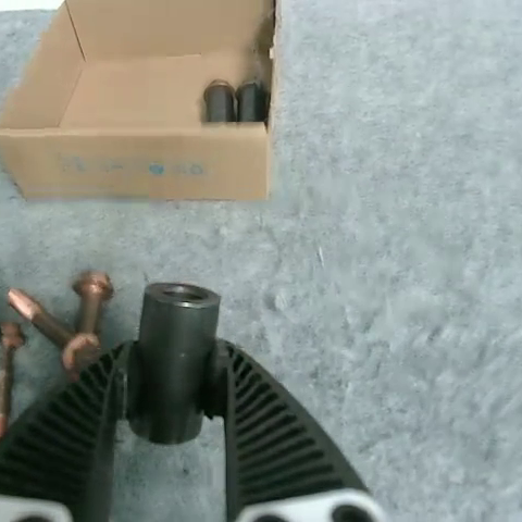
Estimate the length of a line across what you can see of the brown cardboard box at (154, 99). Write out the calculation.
True size ≈ 15.4 cm
Endpoints: (8, 98), (269, 100)
Size in pixels = √((269 - 8)² + (100 - 98)²) = 261 px
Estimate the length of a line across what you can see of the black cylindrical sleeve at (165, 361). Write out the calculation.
True size ≈ 2.0 cm
Endpoints: (134, 356), (212, 371)
Size in pixels = √((212 - 134)² + (371 - 356)²) = 79 px
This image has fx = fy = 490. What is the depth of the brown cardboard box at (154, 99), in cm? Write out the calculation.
Depth = focal length × true size / size in pixels = 490 × 15.4 / 261 = 28.9 cm
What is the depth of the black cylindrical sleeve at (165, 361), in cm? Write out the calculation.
Depth = focal length × true size / size in pixels = 490 × 2.0 / 79 = 12.4 cm
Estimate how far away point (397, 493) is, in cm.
18.5
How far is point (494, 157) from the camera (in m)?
0.274
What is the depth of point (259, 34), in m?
0.348
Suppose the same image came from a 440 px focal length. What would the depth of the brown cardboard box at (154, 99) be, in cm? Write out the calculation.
Depth = focal length × true size / size in pixels = 440 × 15.4 / 261 = 26.0 cm
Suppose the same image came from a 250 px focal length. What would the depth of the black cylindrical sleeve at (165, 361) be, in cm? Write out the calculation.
Depth = focal length × true size / size in pixels = 250 × 2.0 / 79 = 6.3 cm
